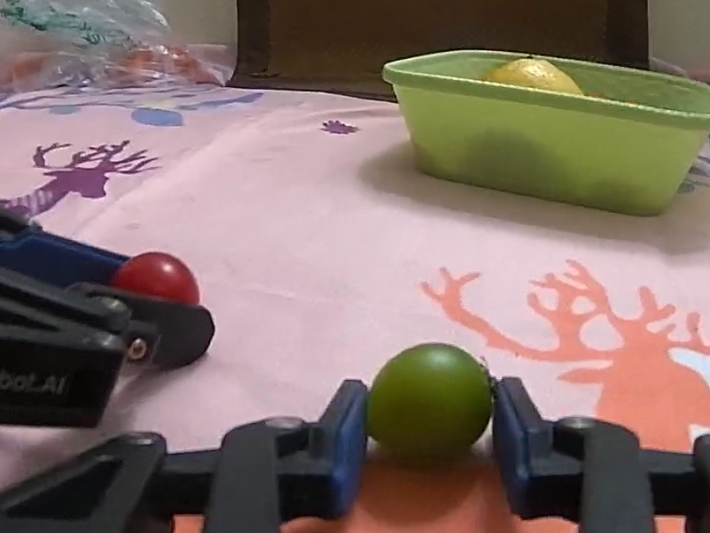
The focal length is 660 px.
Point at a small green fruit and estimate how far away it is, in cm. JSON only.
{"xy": [431, 411], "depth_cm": 13.4}
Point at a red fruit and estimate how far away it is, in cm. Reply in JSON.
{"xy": [155, 277], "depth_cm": 18.1}
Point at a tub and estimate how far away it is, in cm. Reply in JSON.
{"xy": [552, 142], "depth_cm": 29.6}
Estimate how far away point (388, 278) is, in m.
0.235
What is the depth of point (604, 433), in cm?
9.6
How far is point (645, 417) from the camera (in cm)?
17.0
